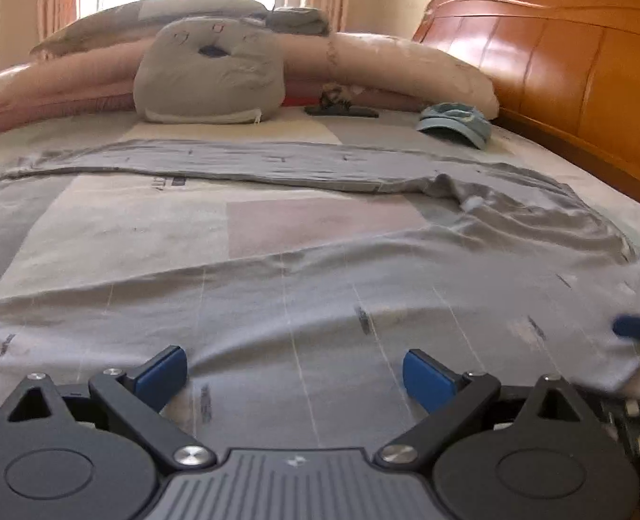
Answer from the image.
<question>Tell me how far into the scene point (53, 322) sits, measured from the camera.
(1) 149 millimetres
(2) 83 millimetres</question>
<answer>(1)</answer>
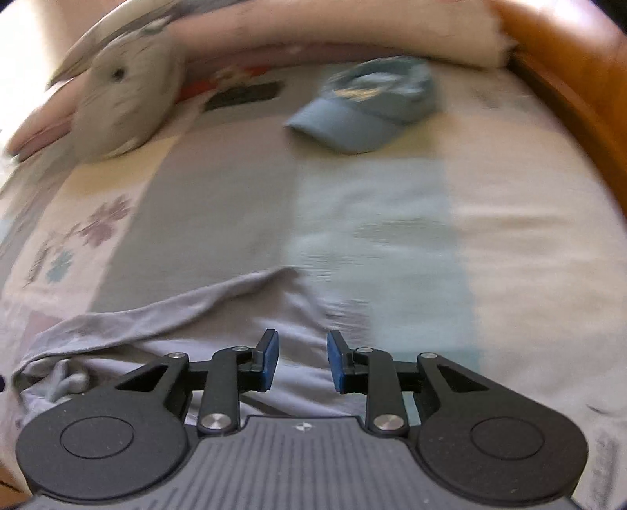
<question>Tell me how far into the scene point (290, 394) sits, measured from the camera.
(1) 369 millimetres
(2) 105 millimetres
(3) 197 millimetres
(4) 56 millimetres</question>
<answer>(3)</answer>
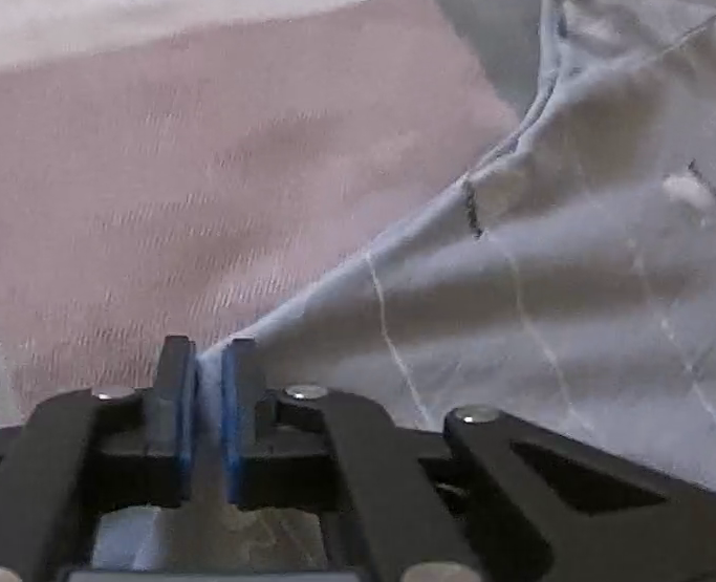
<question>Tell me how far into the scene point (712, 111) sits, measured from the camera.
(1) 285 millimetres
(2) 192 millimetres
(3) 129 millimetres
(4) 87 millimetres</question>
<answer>(1)</answer>
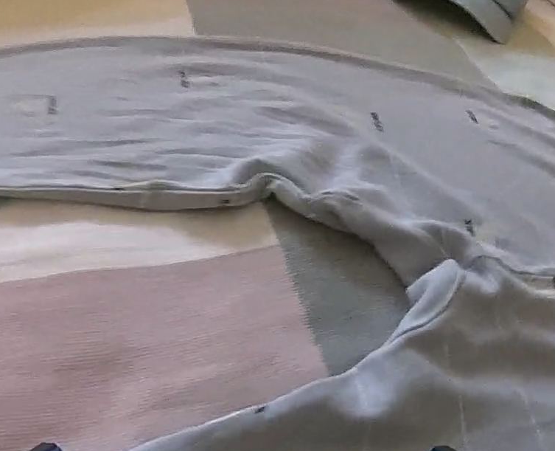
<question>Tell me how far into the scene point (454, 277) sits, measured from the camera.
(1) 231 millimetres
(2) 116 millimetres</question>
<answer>(1)</answer>
